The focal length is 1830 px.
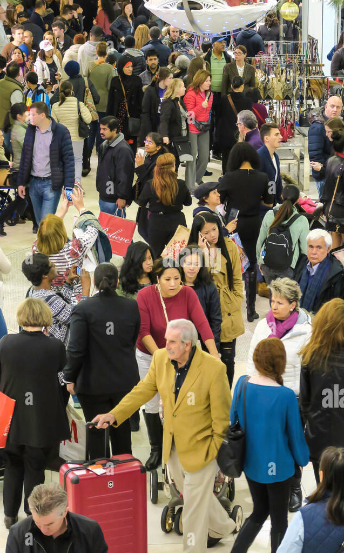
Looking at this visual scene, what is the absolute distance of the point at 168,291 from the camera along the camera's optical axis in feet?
35.3

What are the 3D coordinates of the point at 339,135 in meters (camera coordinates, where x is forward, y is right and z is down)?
(15.58, 1.43, -1.20)

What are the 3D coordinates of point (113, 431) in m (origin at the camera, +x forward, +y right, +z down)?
(10.61, -0.34, 0.90)

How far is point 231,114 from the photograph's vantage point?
867 inches

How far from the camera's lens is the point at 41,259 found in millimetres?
11244

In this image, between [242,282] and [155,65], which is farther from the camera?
[155,65]

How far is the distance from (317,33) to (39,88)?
17702mm

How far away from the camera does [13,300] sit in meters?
17.3

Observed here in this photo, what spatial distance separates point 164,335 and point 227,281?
1318mm

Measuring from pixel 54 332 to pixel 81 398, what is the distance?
1245 millimetres

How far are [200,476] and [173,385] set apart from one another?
51 centimetres

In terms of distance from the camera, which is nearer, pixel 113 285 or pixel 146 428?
pixel 113 285

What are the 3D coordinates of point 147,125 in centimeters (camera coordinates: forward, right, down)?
(2082, -28, -172)

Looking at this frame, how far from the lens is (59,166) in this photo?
16954 mm

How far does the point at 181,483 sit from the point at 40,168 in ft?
24.7

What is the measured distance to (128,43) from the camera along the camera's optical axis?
80.9 ft

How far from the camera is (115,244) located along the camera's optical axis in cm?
1488

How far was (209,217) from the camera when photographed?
40.2 feet

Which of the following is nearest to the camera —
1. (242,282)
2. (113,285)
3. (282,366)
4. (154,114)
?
(282,366)

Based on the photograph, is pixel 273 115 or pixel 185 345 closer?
pixel 185 345

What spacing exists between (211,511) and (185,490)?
1.18 ft

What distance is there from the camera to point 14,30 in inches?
966

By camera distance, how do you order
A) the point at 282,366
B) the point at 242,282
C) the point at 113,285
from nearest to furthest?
1. the point at 282,366
2. the point at 113,285
3. the point at 242,282
